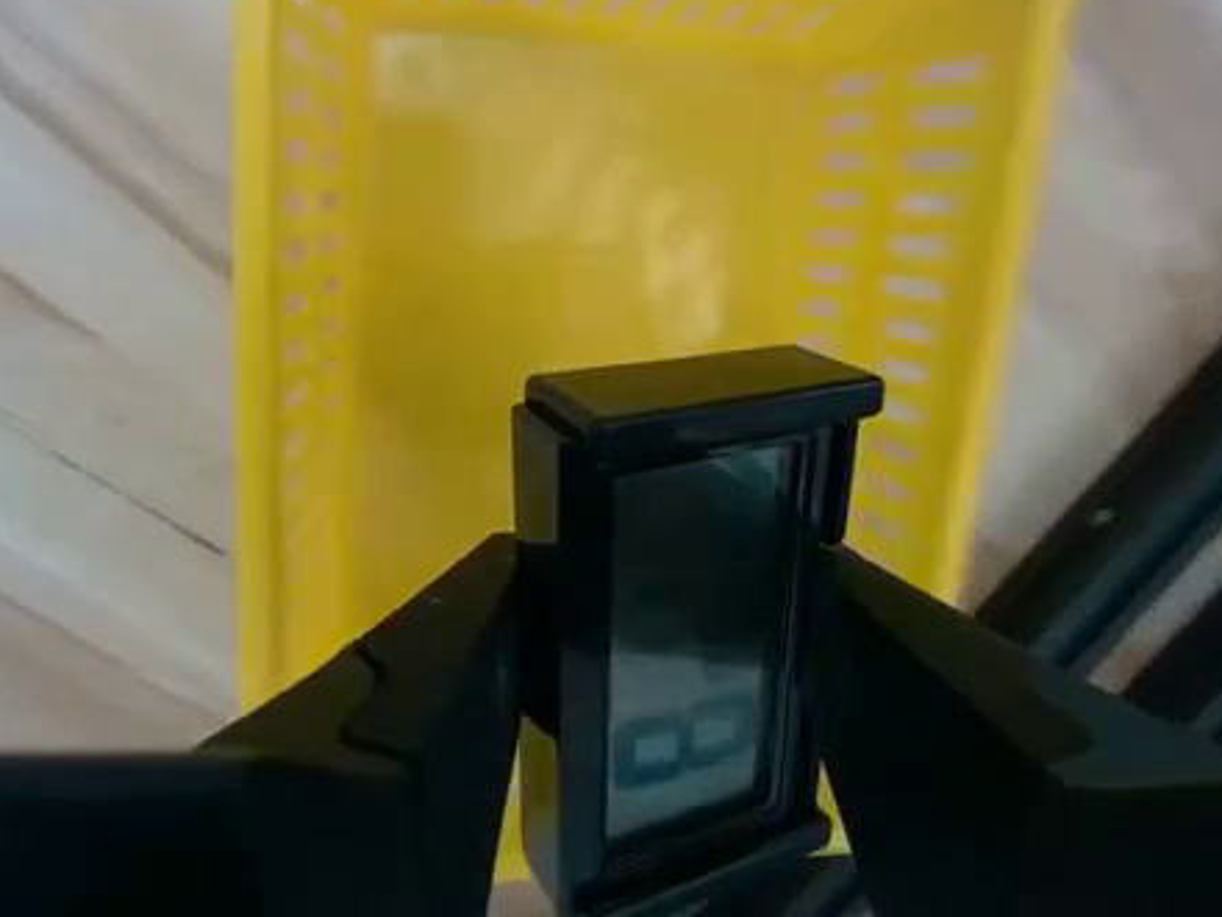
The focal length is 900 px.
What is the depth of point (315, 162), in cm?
14.0
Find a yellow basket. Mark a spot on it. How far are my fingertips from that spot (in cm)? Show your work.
Where the fingertips would meet: pixel (663, 572), depth ≈ 10.9 cm
Yellow basket: pixel (634, 137), depth ≈ 17.5 cm
Ahead = object depth - fingertip depth = 17.5 - 10.9 = 6.6 cm
Right of the fingertips ≈ 0.1 cm
Down from the fingertips ≈ -7.3 cm
Distance = sqrt(ahead^2 + right^2 + down^2) = sqrt(6.6^2 + 0.1^2 + (-7.3)^2) = 9.8 cm
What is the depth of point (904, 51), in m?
0.156
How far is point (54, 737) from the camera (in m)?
0.182
